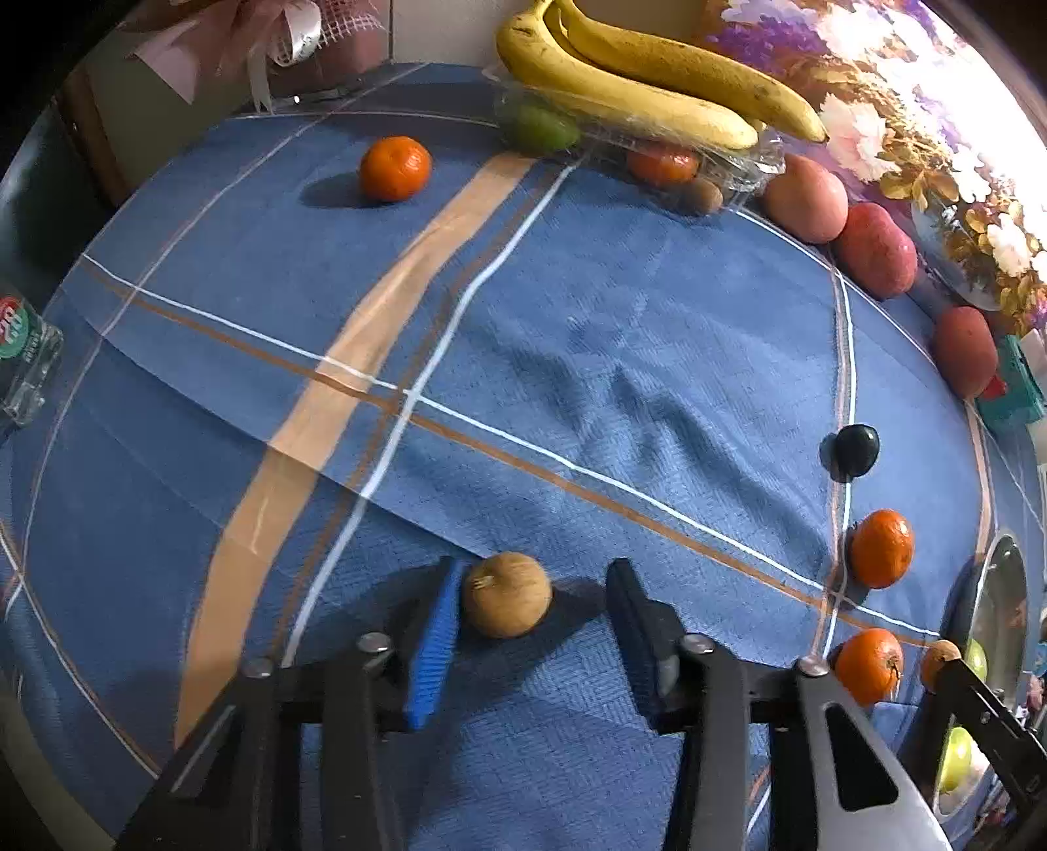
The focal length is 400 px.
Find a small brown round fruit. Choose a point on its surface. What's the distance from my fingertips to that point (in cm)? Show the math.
Where the fingertips would meet: pixel (529, 564), depth ≈ 13.1 cm
Small brown round fruit: pixel (507, 592), depth ≈ 11.1 cm
Forward = object depth − fingertip depth = 11.1 − 13.1 = -2.0 cm
Right of the fingertips ≈ -0.6 cm
Down from the fingertips ≈ 0.3 cm
Total distance = √(forward² + right² + down²) = √((-2.0)² + (-0.6)² + 0.3²) = 2.1 cm
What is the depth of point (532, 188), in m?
0.188
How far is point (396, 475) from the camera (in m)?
0.133
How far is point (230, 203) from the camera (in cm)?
17.3
